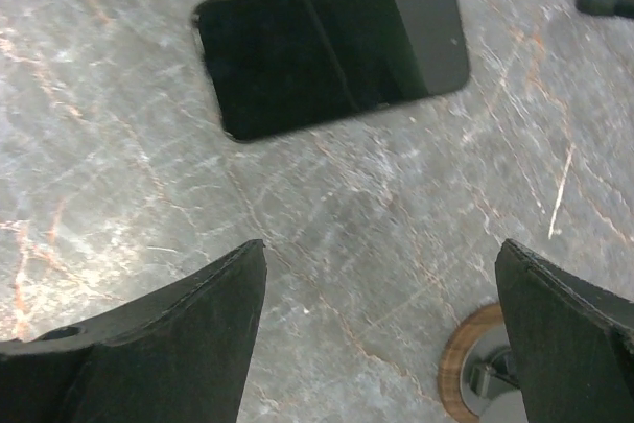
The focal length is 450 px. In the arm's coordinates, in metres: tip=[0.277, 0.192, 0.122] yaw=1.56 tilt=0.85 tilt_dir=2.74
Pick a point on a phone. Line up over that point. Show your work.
Phone: at (327, 51)
Going straight down, the gripper lands at: (301, 205)
Offset right in the picture ≈ 0.013 m
Offset up in the picture ≈ 0.083 m
Picture right, in the arm's axes = (cos(yaw), sin(yaw)) = (cos(1.56), sin(1.56)) = (0.011, 1.000)
Picture up, in the arm's axes = (-sin(yaw), cos(yaw)) = (-1.000, 0.011)
Move = offset right × picture right + offset up × picture up = 0.013 × (0.011, 1.000) + 0.083 × (-1.000, 0.011) = (-0.083, 0.014) m
Target = tip + move = (0.277, 0.192) + (-0.083, 0.014) = (0.194, 0.206) m
Distance to move = √((-0.083)² + 0.014²) = 0.084 m
Lined up before the move (within 0.02 m)? 0.084 ≥ 0.02, so no
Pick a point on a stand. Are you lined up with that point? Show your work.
Stand: at (597, 2)
Going straight down, the gripper lands at: (301, 205)
Offset right in the picture ≈ 0.193 m
Offset up in the picture ≈ 0.126 m
Picture right, in the arm's axes = (cos(yaw), sin(yaw)) = (cos(1.56), sin(1.56)) = (0.011, 1.000)
Picture up, in the arm's axes = (-sin(yaw), cos(yaw)) = (-1.000, 0.011)
Move = offset right × picture right + offset up × picture up = 0.193 × (0.011, 1.000) + 0.126 × (-1.000, 0.011) = (-0.124, 0.194) m
Target = tip + move = (0.277, 0.192) + (-0.124, 0.194) = (0.153, 0.386) m
Distance to move = √((-0.124)² + 0.194²) = 0.230 m
Lined up (within 0.02 m)? 0.230 ≥ 0.02, so no
